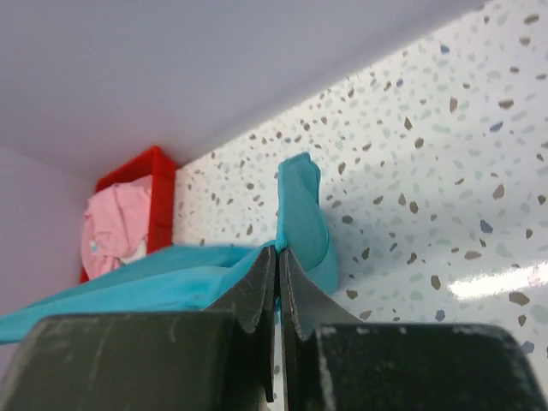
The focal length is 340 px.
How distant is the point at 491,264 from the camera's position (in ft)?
1.465

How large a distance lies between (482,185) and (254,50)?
0.465 m

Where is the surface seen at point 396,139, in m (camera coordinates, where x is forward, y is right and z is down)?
(0.583, 0.201, -0.124)

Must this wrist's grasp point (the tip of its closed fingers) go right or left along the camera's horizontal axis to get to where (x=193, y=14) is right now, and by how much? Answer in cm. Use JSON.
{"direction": "left", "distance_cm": 14.8}

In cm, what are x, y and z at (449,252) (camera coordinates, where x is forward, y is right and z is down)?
(48.1, 24.2, 5.9)

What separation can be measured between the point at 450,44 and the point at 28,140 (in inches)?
37.78

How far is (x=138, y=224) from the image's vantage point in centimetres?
84.0

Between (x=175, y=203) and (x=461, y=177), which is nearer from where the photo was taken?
(x=461, y=177)

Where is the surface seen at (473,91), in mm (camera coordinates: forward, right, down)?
(533, 308, -191)

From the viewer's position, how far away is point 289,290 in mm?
91

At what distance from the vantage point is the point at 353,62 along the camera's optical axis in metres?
0.681

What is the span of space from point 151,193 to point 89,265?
0.272 metres

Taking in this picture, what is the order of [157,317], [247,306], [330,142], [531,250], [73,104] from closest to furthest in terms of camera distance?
[157,317], [247,306], [531,250], [330,142], [73,104]

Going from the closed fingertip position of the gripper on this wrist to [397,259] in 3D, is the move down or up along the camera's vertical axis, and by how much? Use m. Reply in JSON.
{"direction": "down", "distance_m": 0.058}

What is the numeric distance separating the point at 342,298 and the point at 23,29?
2.301 ft

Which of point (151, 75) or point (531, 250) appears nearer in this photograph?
point (531, 250)

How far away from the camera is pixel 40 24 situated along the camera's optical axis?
56.1 cm

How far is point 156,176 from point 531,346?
795 mm

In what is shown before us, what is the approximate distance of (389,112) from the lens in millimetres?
607

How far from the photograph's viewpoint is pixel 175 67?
66.3 cm

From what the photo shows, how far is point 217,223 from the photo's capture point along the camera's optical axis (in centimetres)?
76.9

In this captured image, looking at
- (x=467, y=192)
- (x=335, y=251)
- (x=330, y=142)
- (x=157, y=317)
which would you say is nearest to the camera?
(x=157, y=317)

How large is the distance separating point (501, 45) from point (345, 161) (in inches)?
11.95

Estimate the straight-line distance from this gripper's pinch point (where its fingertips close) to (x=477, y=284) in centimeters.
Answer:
40.9

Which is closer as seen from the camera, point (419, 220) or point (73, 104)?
point (419, 220)

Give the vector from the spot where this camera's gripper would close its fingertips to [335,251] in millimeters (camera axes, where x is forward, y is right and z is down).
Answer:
(433, 95, 52)

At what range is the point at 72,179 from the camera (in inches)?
38.07
